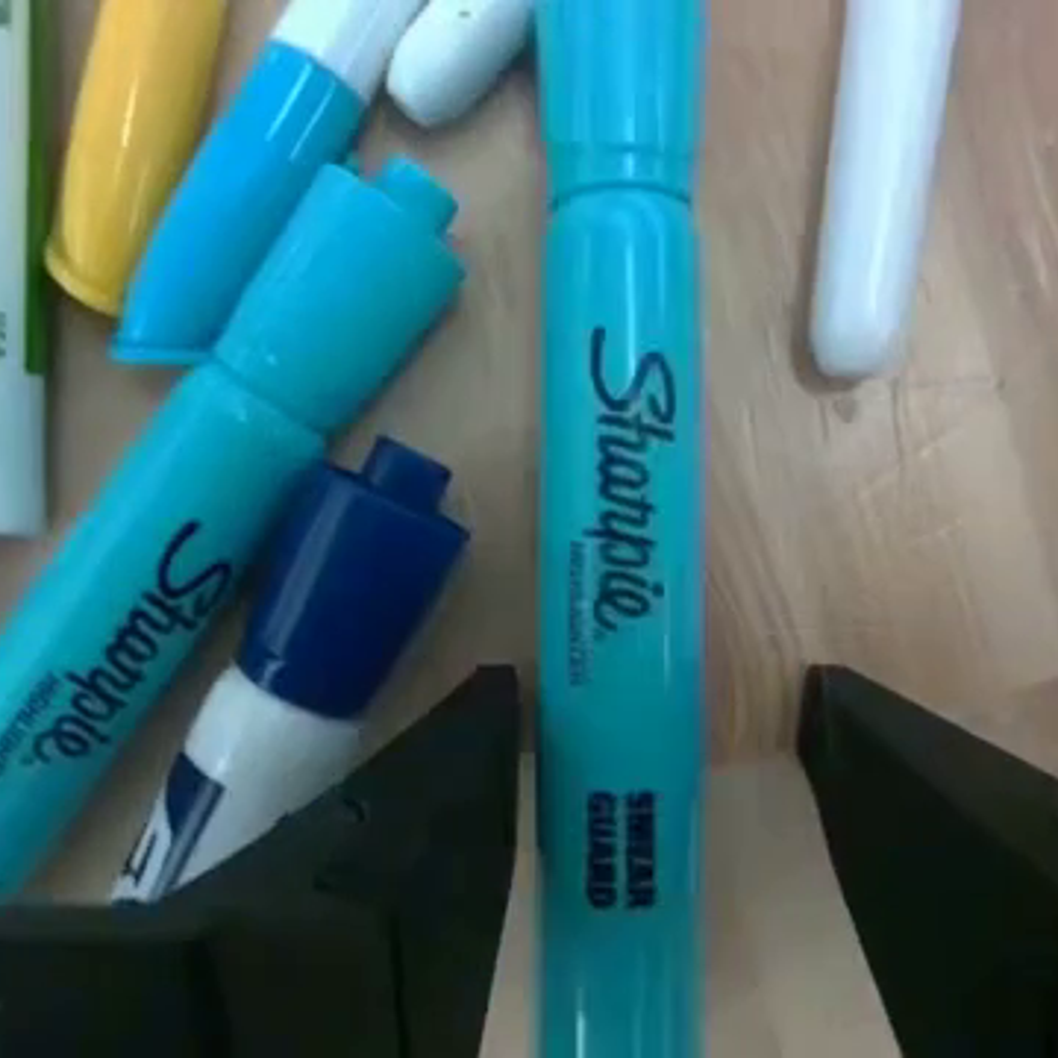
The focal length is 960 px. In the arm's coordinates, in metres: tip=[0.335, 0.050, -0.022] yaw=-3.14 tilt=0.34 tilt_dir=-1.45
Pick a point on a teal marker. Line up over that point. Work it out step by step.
Teal marker: at (615, 504)
Spot straight below the gripper: (667, 698)
Gap right in the image ≈ -0.006 m
Gap up in the image ≈ 0.021 m
Image right, in the arm's axes = (cos(yaw), sin(yaw)) = (cos(-3.14), sin(-3.14)) = (-1.000, -0.002)
Image up, in the arm's axes = (-sin(yaw), cos(yaw)) = (0.002, -1.000)
Move = gap right * image right + gap up * image up = -0.006 * (-1.000, -0.002) + 0.021 * (0.002, -1.000) = (0.006, -0.021) m
Target = tip + move = (0.335, 0.050) + (0.006, -0.021) = (0.341, 0.029) m
Length of the move = sqrt(0.006^2 + (-0.021)^2) = 0.022 m
Lined up to begin with (within 0.02 m)? 0.022 >= 0.02, so no
